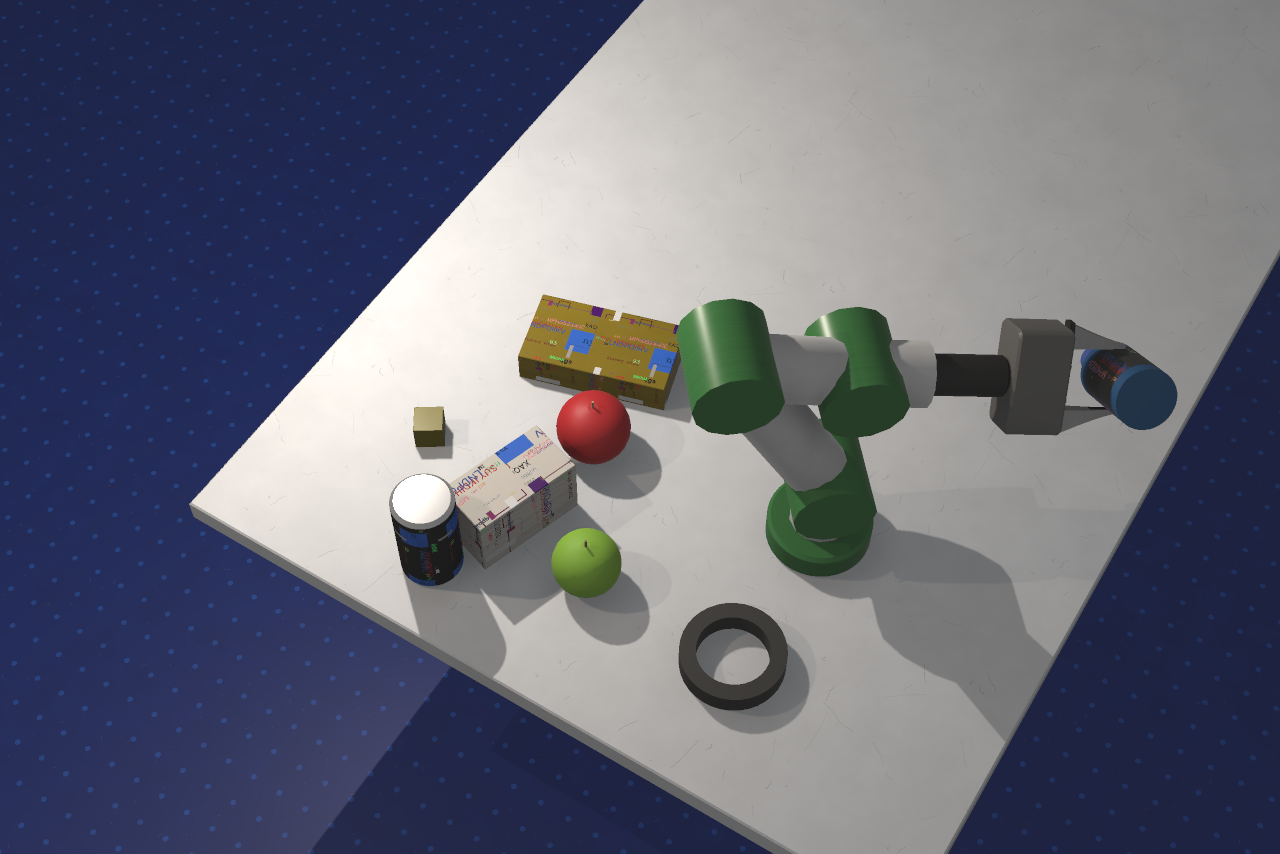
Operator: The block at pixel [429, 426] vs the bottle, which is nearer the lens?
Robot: the bottle
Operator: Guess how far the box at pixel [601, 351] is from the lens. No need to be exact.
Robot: 2.1 metres
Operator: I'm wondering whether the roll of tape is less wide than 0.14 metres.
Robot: yep
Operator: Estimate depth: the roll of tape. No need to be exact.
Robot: 1.8 metres
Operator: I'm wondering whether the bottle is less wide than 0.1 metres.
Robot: yep
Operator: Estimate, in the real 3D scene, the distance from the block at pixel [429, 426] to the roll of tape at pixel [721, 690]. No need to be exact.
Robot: 0.4 metres
